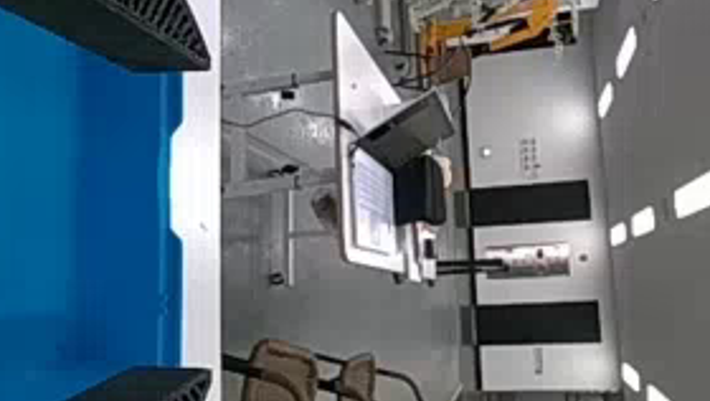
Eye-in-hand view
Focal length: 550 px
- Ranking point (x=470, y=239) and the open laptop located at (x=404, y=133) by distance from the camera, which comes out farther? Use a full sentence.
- Comparing the open laptop located at (x=404, y=133) and point (x=470, y=239), the more distant object is point (x=470, y=239).
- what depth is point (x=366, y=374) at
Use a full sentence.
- Point (x=366, y=374) appears at a camera distance of 205 cm.
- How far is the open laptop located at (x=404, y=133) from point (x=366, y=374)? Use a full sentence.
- As the crow flies, the open laptop located at (x=404, y=133) to point (x=366, y=374) is 106 cm.
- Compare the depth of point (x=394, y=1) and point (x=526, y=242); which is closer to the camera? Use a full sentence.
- For point (x=394, y=1) versus point (x=526, y=242), closer to the camera is point (x=394, y=1).
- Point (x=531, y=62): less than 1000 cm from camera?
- yes
